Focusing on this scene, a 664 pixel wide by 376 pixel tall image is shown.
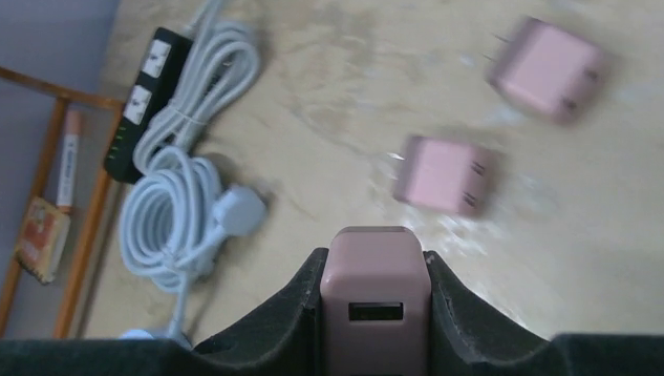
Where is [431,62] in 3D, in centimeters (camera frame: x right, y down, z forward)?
(6.7, -8.3, 30.1)

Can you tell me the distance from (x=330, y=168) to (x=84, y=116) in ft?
1.263

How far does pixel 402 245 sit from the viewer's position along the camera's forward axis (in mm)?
115

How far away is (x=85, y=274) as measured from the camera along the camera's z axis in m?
0.521

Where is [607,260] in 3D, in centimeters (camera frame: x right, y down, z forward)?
(13.7, 3.6, 20.9)

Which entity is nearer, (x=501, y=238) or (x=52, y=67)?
(x=501, y=238)

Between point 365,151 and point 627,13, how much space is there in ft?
0.575

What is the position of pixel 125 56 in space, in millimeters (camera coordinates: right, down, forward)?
(-247, -158, 589)

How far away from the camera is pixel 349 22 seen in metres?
0.357

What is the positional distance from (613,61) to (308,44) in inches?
9.11

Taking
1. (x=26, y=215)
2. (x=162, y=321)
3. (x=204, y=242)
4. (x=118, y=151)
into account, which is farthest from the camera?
(x=26, y=215)

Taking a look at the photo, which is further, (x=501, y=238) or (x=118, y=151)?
(x=118, y=151)

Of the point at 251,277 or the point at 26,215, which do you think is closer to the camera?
the point at 251,277

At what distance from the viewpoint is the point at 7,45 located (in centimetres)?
60.8

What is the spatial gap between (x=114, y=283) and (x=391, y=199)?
1.142 feet

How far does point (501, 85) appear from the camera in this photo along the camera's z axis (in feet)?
0.782

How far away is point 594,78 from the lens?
22.6 centimetres

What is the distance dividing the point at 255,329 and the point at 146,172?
16.03 inches

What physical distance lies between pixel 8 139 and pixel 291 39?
0.440m

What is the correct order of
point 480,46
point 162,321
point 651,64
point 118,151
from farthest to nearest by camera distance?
point 118,151 → point 162,321 → point 480,46 → point 651,64

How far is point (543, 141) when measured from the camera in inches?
9.54

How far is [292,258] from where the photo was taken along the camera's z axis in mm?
346

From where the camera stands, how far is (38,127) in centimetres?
64.1
